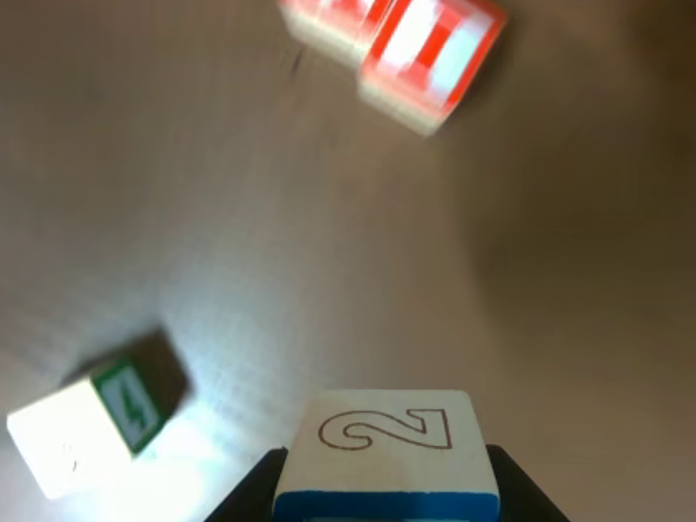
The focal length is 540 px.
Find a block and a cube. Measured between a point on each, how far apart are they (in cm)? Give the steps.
Block: pixel (386, 497), depth ≈ 7.1 cm
Cube: pixel (85, 428), depth ≈ 16.5 cm
Difference in the image plane ≈ 9.3 cm
Depth difference = 16.5 − 7.1 = 9.4 cm
Straight-line distance = √(difference in the image plane² + depth difference²) = √(9.3² + 9.4²) = 13.2 cm
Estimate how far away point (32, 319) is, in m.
0.190
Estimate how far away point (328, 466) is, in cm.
7.6
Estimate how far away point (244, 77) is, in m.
0.179
